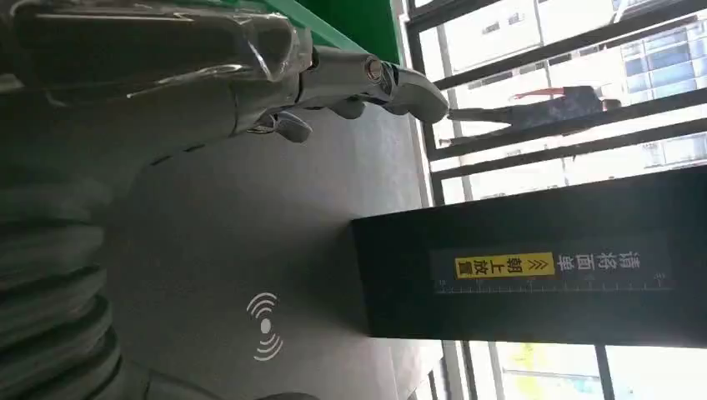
What's the camera depth reading for point (586, 190)? Answer in a sentence. Looking through the camera, point (586, 190) is about 21.9cm away.
Judging from the image, how far is point (529, 262) from point (586, 190)? Answer in a sentence. Measured point to point, point (529, 262) and point (586, 190) are 5.7cm apart.
What's the distance from my viewpoint to point (686, 332)? Answer in a sentence. The distance from the camera to point (686, 332) is 19.3cm.
Say whether point (529, 262) is located less than 30cm from the camera that shot this. Yep
Along the viewing direction, how far away is point (555, 247)? Answer in a sentence. The camera is separated from point (555, 247) by 22.8cm.
Checking: how far is point (499, 313) from my camera right now? Answer in a sentence. The camera is separated from point (499, 313) by 24.7cm.
